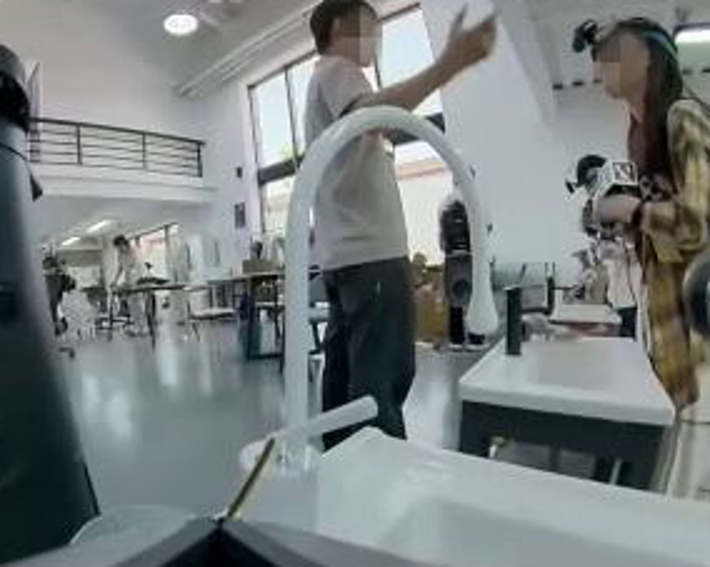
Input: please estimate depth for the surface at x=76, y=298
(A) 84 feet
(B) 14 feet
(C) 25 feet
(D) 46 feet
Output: (B)
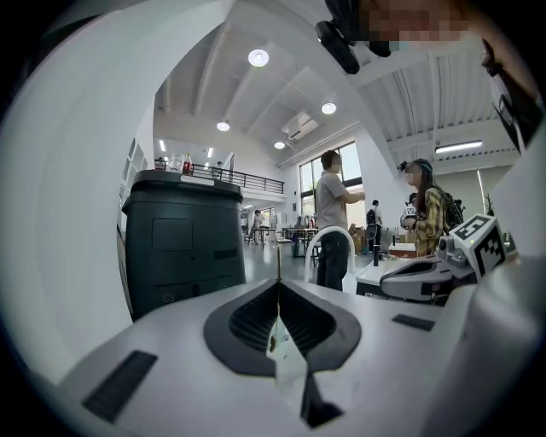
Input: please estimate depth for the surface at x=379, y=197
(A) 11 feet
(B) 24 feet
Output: (A)
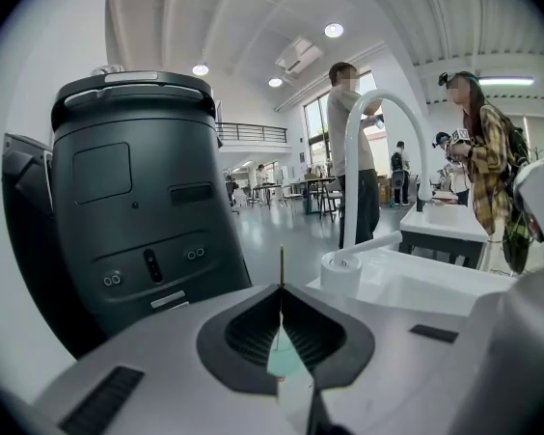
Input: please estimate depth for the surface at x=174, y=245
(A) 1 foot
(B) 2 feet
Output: (A)
